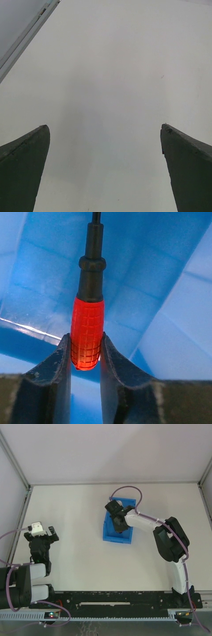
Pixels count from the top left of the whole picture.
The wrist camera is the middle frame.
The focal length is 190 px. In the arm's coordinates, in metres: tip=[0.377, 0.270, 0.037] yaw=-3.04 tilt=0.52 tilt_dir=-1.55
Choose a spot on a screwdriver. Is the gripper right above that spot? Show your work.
Screwdriver: pixel (87, 322)
Spot straight below the gripper: (86, 339)
Error right in the picture ≈ -0.001 m
Error up in the picture ≈ 0.023 m
Picture right, in the arm's axes = (cos(yaw), sin(yaw)) = (cos(-3.04), sin(-3.04)) = (-0.995, -0.101)
Picture up, in the arm's axes = (-sin(yaw), cos(yaw)) = (0.101, -0.995)
Move = error right × picture right + error up × picture up = -0.001 × (-0.995, -0.101) + 0.023 × (0.101, -0.995) = (0.003, -0.023) m
Goal = tip + move = (0.377, 0.270) + (0.003, -0.023) = (0.380, 0.247) m
Distance to move = √(0.003² + (-0.023)²) = 0.023 m
Lined up (within 0.02 m)? 0.023 ≥ 0.02, so no
